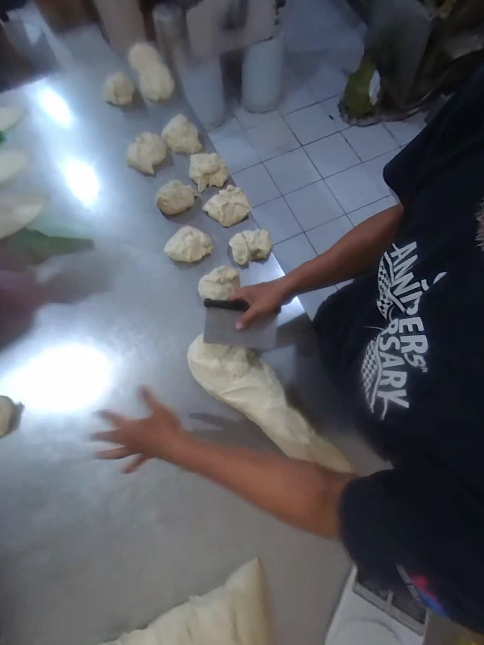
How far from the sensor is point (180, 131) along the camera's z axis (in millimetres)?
810

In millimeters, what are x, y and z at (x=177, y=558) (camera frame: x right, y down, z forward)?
(-133, 483, 551)

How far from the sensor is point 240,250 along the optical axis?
0.696 meters

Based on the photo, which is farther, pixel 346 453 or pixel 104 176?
pixel 104 176

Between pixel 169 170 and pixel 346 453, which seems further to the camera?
pixel 169 170

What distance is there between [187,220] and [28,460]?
28.09 inches

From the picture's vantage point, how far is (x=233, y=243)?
712 millimetres

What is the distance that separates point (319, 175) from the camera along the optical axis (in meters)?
1.841

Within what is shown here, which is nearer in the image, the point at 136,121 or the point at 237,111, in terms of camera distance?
the point at 136,121

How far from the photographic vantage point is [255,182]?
6.059ft

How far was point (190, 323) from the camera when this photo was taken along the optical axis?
0.723 metres

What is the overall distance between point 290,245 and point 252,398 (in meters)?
1.382

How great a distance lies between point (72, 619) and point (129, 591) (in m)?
0.119

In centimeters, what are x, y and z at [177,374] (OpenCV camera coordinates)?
(-16.0, 13.0, 66.9)

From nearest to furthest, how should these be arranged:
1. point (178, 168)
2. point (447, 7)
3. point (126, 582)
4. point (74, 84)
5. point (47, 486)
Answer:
point (126, 582) < point (47, 486) < point (178, 168) < point (74, 84) < point (447, 7)

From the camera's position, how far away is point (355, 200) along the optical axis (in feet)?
5.787

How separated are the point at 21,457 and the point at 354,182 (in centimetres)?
213.9

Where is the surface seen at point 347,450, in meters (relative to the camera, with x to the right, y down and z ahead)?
(0.234, 0.282, 0.595)

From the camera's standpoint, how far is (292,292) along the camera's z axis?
518 millimetres

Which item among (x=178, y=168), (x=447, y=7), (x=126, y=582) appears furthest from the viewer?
(x=447, y=7)

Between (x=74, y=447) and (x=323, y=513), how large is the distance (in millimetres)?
579

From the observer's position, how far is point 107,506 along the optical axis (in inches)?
23.28

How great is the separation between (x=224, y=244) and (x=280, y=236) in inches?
42.43
